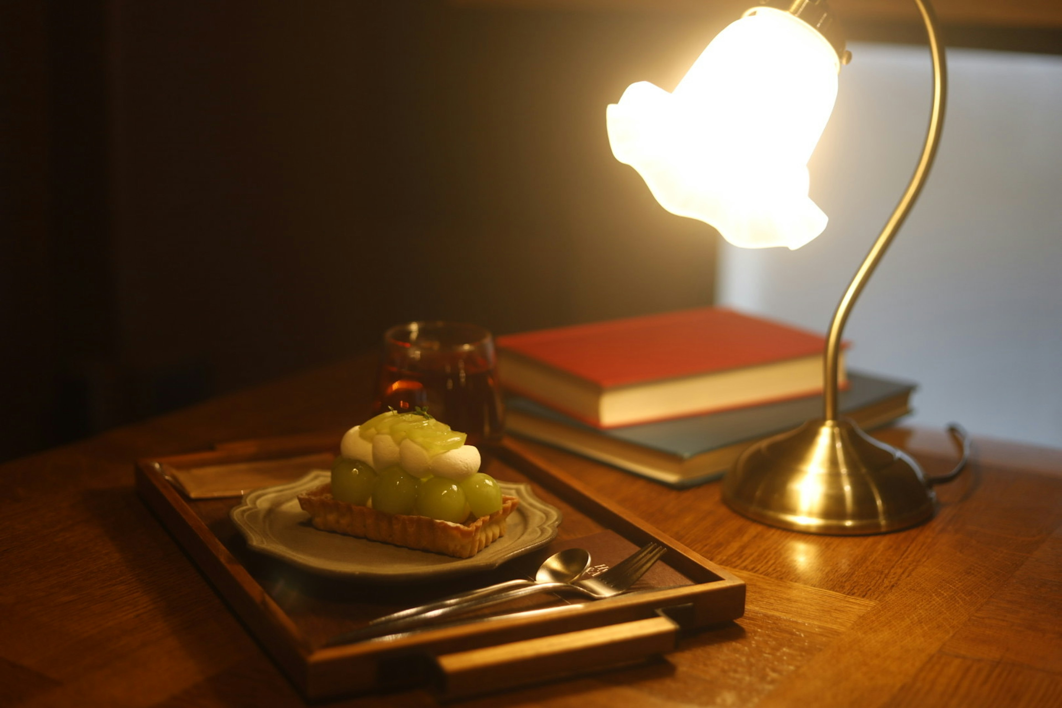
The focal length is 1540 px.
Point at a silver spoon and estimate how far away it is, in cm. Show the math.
Pixel: (545, 573)
Endpoints: (371, 624), (590, 558)
Size in the image = sqrt((590 - 371)**2 + (624 - 558)**2) = 229 px
Physical size ~ 11.1 cm
Depth = focal length * physical size / size in the image = 1540 * 11.1 / 229 = 74.6 cm
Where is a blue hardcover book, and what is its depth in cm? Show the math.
Pixel: (703, 432)
Endpoints: (512, 432), (907, 410)
Size in the image = sqrt((907 - 512)**2 + (432 - 410)**2) = 396 px
Physical size ~ 25.5 cm
Depth = focal length * physical size / size in the image = 1540 * 25.5 / 396 = 99.2 cm
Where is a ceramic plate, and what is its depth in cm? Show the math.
Pixel: (378, 558)
Endpoints: (238, 526), (547, 543)
Size in the image = sqrt((547 - 238)**2 + (543 - 526)**2) = 309 px
Physical size ~ 15.1 cm
Depth = focal length * physical size / size in the image = 1540 * 15.1 / 309 = 75.3 cm
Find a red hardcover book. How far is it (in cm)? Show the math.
Pixel: (663, 365)
Endpoints: (500, 372), (841, 368)
Size in the image = sqrt((841 - 500)**2 + (372 - 368)**2) = 341 px
Physical size ~ 23.3 cm
Depth = focal length * physical size / size in the image = 1540 * 23.3 / 341 = 105.2 cm
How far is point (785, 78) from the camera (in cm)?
78.3
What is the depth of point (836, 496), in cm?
85.7
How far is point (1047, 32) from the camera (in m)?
1.232
